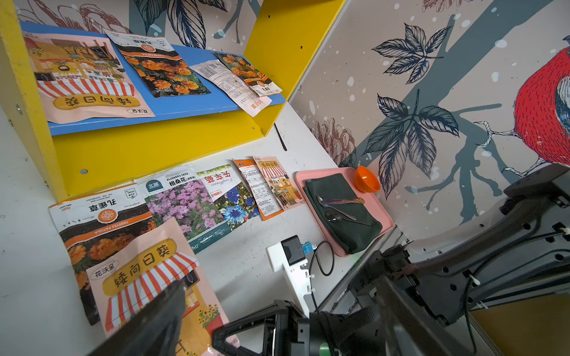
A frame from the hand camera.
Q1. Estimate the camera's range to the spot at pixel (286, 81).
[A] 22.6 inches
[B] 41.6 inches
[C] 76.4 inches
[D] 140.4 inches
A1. A

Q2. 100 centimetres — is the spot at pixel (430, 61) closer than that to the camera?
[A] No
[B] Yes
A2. B

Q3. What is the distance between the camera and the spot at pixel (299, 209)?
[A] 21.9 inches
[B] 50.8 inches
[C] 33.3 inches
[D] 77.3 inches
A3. A

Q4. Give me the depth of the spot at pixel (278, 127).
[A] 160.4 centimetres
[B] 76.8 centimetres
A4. B

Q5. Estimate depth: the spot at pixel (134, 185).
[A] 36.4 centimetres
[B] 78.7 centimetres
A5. A

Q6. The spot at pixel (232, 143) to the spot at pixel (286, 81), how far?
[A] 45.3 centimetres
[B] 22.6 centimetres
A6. B

